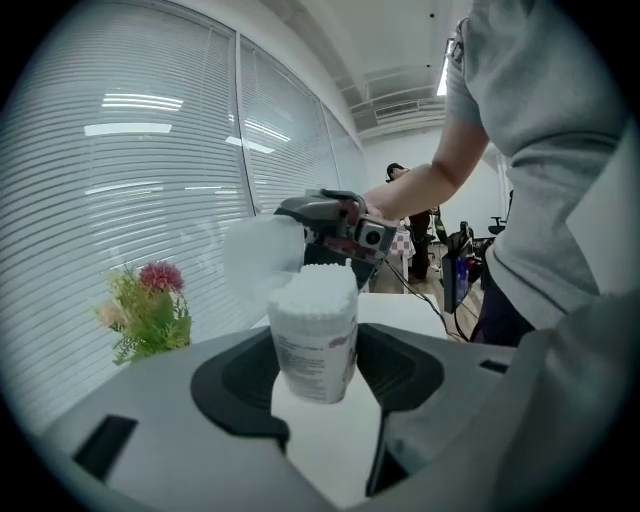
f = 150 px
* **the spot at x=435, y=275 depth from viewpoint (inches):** 84.7
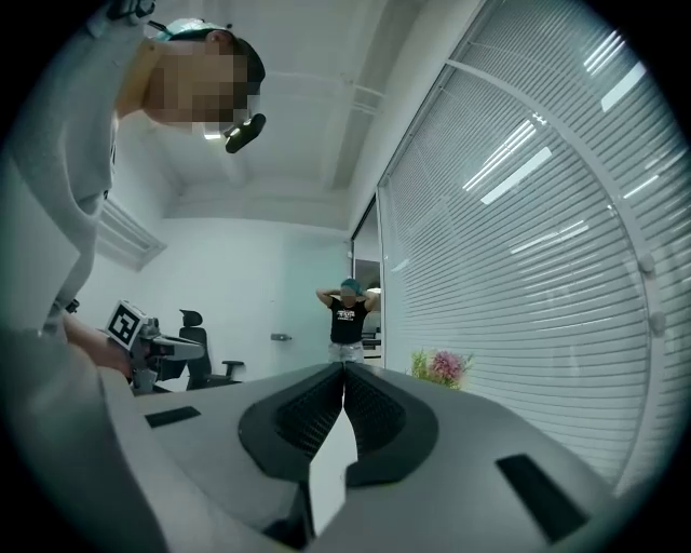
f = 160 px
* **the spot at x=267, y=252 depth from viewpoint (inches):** 77.4
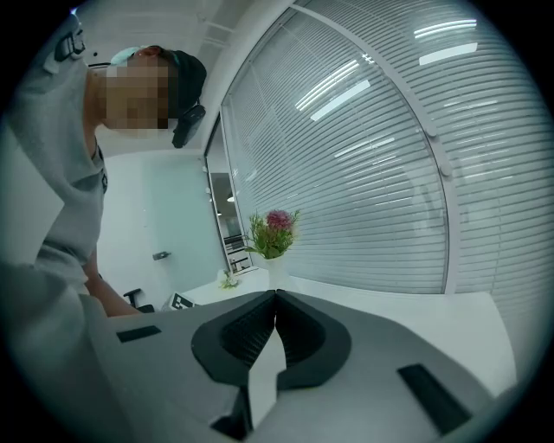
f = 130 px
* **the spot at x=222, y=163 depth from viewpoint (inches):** 81.5
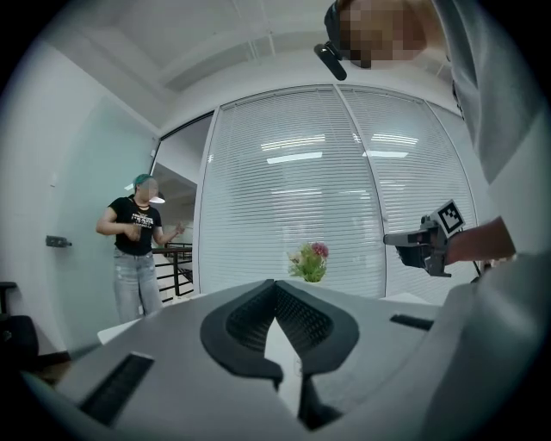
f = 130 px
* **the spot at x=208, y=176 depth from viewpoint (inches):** 33.4
